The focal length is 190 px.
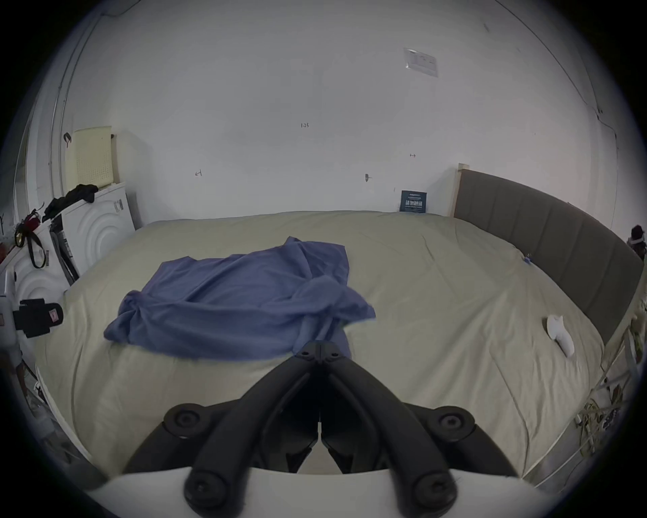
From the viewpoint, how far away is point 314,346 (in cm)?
9.9

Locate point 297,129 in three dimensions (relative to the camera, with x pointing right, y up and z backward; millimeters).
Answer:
(-133, 669, -835)

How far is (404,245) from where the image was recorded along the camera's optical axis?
604 millimetres

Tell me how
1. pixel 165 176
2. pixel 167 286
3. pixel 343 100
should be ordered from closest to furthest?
pixel 167 286
pixel 343 100
pixel 165 176

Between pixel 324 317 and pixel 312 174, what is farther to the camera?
pixel 312 174

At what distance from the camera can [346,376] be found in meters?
0.070

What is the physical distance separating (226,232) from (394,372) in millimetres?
752

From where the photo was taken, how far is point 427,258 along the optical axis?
525mm

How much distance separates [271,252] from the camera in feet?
1.724

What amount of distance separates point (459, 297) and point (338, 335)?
30.5 centimetres

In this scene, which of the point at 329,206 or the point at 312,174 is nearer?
the point at 312,174

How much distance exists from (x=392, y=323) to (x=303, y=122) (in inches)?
38.80

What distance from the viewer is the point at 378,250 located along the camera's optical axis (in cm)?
57.7

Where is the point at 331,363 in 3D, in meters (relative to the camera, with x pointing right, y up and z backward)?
(0.004, -0.048, -0.081)

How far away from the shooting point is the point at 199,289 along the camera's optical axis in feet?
1.250

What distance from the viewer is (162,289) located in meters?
0.385

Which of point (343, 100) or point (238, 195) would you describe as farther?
point (238, 195)

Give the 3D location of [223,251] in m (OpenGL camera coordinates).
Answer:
(-0.327, 0.026, -0.574)

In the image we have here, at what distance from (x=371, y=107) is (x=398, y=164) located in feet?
1.154

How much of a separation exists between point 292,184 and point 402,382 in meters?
0.992

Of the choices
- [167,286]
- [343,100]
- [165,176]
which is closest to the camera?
[167,286]

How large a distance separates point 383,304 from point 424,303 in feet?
0.303

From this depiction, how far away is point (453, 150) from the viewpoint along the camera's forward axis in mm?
886
